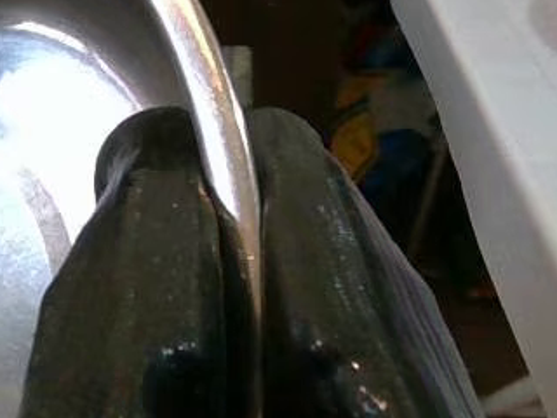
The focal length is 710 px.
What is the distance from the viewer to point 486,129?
26.8cm

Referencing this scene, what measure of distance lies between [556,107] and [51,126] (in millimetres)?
194

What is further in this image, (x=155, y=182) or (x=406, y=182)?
(x=406, y=182)

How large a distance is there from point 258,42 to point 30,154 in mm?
388

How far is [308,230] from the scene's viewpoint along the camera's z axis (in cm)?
7.0

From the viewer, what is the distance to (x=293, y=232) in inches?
2.75

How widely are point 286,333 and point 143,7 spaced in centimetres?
4.6

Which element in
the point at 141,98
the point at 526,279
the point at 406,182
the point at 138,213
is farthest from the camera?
the point at 406,182

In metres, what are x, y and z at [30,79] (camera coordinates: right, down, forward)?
(-0.051, -0.027, 0.139)

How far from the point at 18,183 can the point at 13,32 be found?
3.3 cm

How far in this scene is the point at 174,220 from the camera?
0.07 metres

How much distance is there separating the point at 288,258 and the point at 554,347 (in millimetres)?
164

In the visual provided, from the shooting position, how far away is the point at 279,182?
0.248 feet

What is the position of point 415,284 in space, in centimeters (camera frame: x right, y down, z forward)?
(1.3, 0.7, 7.1)

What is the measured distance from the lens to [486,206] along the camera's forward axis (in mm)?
268

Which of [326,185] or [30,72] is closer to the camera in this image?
[326,185]

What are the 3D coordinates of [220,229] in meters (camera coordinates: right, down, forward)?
(-0.006, 0.002, 0.072)

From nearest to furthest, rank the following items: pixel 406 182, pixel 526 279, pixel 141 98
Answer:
pixel 141 98 → pixel 526 279 → pixel 406 182

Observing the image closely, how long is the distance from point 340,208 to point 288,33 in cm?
44.7

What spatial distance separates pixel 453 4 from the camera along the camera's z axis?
13.40 inches

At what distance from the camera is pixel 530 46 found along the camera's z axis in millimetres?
303

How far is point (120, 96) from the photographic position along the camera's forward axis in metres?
0.13
